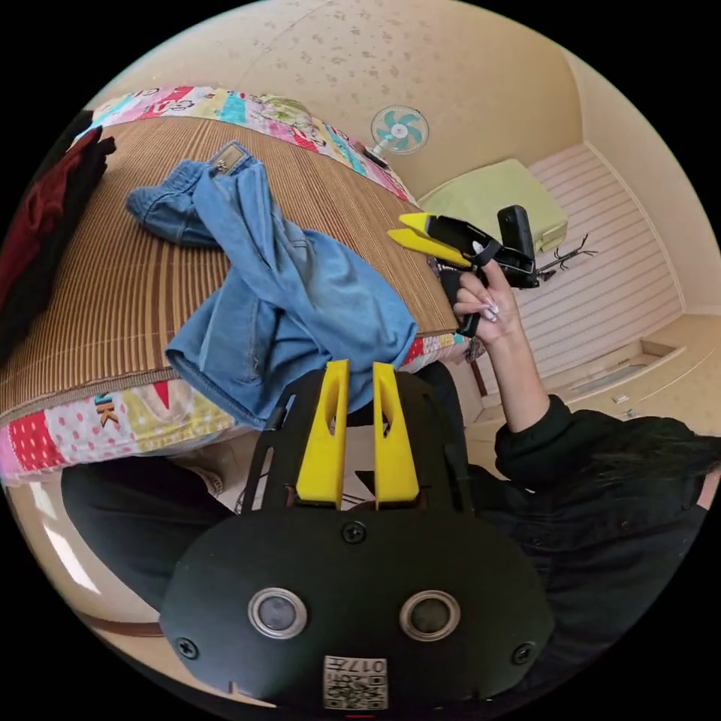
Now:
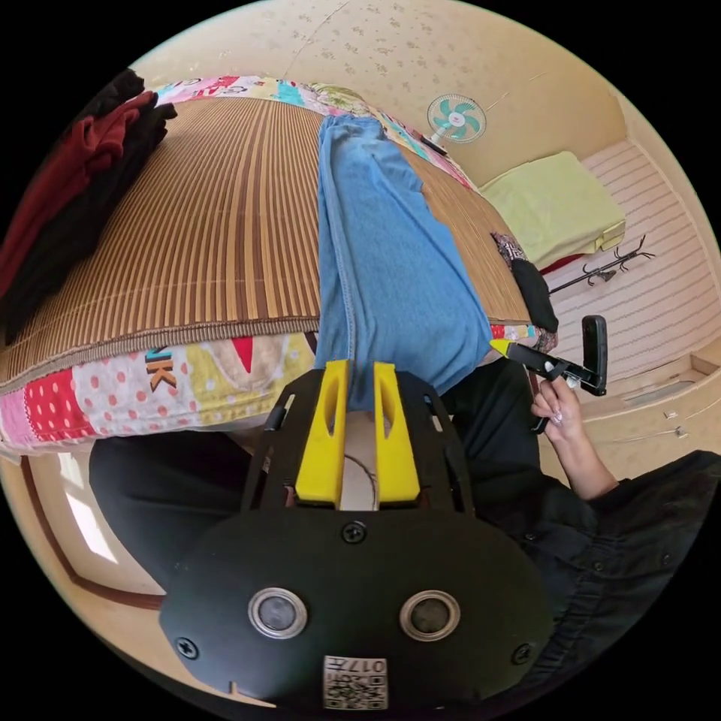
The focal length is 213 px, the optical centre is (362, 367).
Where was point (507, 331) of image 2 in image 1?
[427, 343]
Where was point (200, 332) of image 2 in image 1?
[129, 378]
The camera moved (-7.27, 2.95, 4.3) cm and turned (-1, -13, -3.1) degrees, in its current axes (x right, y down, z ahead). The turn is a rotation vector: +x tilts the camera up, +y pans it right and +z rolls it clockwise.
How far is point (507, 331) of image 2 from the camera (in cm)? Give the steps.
Same point in image 1: (427, 343)
Lens distortion: too large to triangulate
Depth: about 51.7 cm
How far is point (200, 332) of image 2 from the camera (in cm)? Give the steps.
Same point in image 1: (129, 378)
Lens distortion: too large to triangulate
Depth: about 16.5 cm
